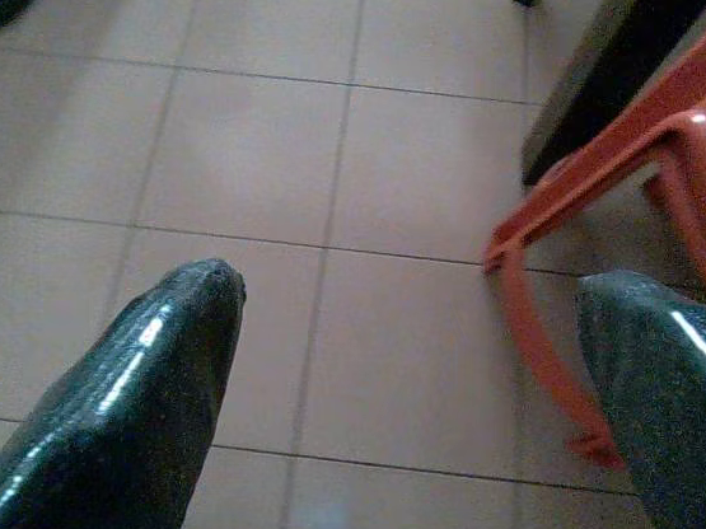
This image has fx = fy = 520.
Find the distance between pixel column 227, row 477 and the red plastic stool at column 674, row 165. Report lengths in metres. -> 0.606 m
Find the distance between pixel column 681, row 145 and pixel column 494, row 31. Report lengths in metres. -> 0.706 m
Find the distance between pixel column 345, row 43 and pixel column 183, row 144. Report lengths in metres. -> 0.338 m
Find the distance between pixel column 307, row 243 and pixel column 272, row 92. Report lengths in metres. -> 0.287 m
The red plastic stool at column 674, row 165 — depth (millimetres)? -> 333 mm
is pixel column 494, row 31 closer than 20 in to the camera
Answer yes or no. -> no
